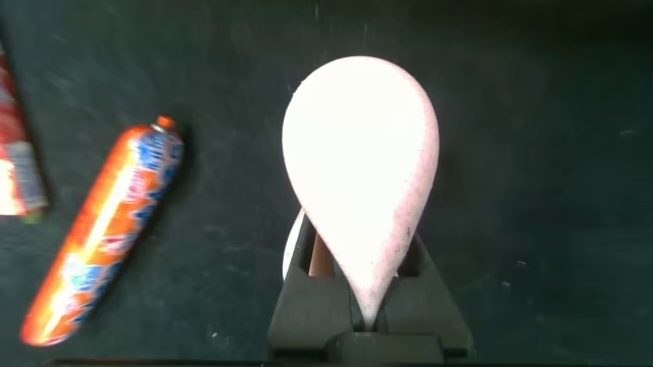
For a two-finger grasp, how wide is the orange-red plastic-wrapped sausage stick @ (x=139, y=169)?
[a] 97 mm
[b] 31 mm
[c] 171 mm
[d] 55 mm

[b]

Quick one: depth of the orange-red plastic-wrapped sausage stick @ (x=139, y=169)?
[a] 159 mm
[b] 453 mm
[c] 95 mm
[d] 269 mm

[a]

